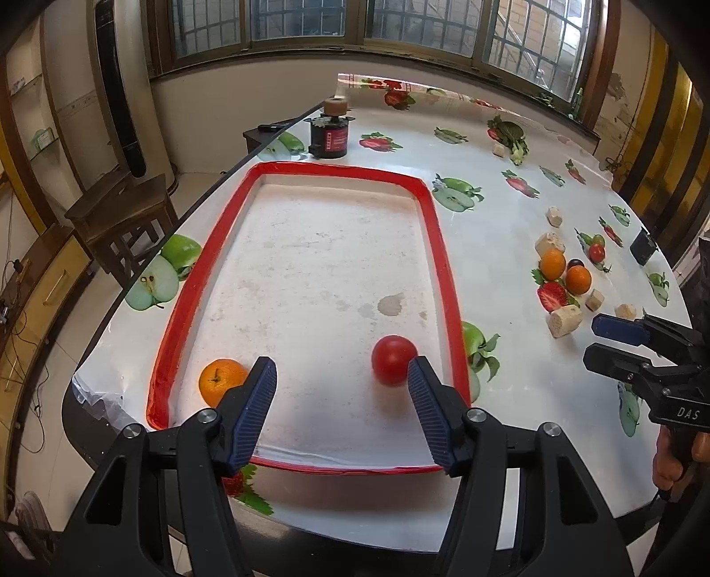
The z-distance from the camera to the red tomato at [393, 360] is 17 centimeters.
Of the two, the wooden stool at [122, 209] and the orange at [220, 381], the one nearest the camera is the orange.
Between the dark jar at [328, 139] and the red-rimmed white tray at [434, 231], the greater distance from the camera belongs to the dark jar.
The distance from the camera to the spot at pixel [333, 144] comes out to 36 centimeters.
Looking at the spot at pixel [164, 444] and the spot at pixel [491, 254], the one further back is the spot at pixel [491, 254].
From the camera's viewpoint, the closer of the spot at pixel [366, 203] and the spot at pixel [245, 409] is the spot at pixel [245, 409].
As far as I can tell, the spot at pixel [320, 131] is 34 centimeters from the camera.
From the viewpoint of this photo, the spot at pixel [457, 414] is 8 centimeters away.
